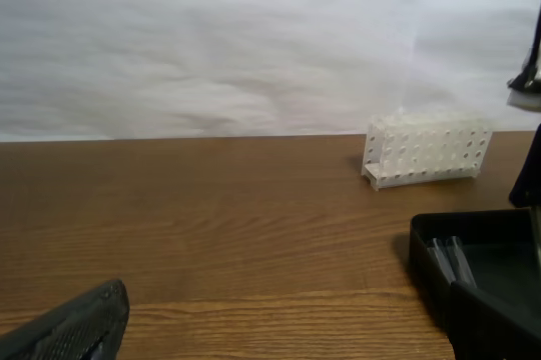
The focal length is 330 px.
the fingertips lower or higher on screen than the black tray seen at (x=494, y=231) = Lower
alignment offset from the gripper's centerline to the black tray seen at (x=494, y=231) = Right: 22.2 cm; down: 13.9 cm
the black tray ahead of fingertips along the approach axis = 24.3 cm
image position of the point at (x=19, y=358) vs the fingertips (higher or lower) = Lower
